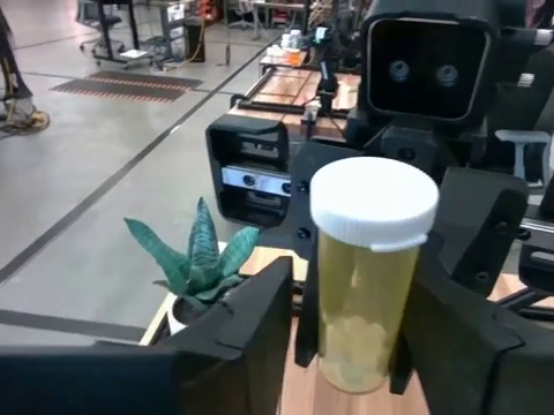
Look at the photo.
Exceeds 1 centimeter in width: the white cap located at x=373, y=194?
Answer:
Yes.
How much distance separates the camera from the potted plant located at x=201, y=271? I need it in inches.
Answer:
I'd say 19.7 inches.
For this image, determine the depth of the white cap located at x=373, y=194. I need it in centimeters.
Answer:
It's about 8.0 centimeters away.
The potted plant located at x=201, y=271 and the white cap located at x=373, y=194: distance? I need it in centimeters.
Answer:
About 46.0 centimeters.
